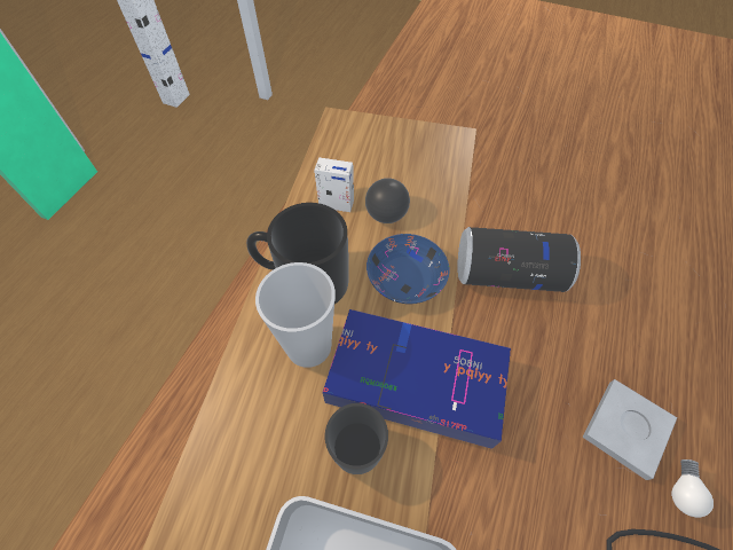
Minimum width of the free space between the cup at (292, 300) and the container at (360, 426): 6.1 cm
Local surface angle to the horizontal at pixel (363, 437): 0°
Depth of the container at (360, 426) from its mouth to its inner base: 4.9 cm
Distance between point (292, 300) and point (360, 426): 14.1 cm
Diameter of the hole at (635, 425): 2.9 cm
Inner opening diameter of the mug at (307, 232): 7.3 cm
